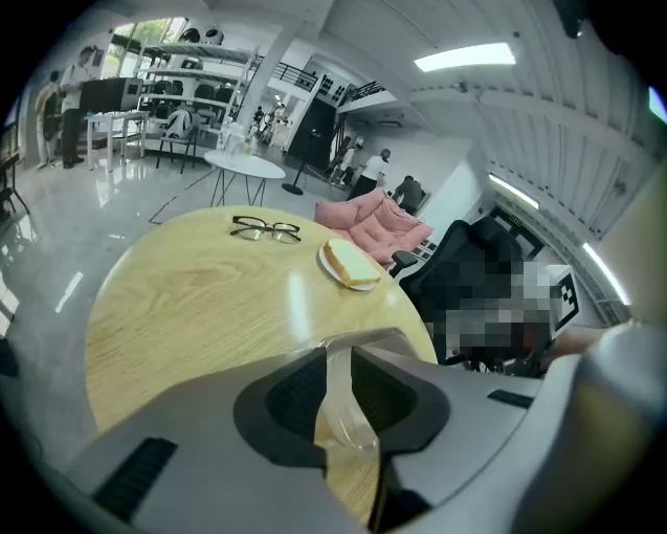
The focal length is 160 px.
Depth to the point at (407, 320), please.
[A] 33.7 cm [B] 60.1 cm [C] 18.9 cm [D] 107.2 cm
A
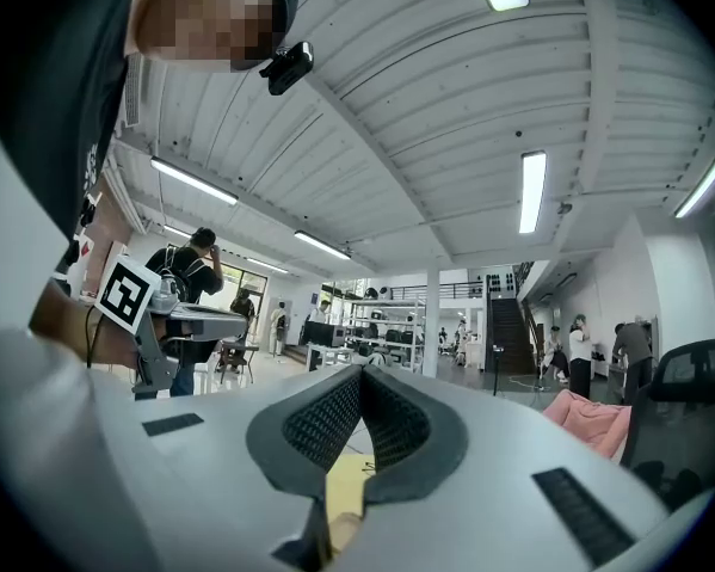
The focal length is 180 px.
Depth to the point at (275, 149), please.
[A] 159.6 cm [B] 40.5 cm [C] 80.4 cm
A
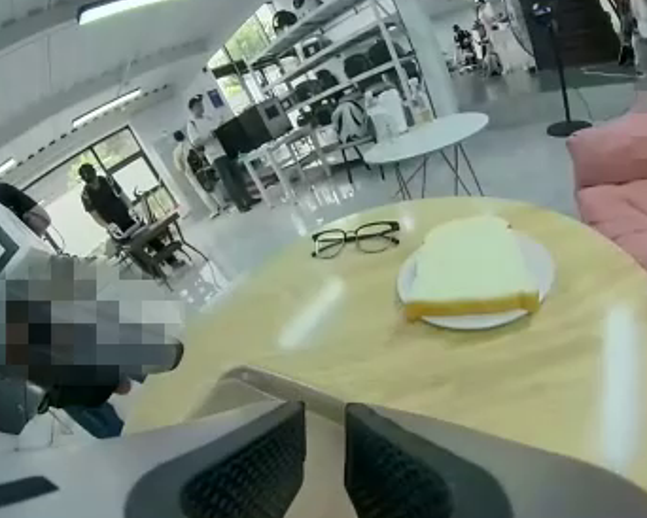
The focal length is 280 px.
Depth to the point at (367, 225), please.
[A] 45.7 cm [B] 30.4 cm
A
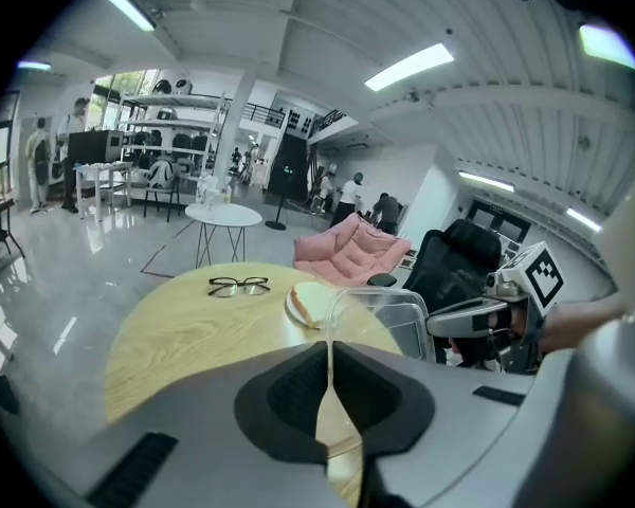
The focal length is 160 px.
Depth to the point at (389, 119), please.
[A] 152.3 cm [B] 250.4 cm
B
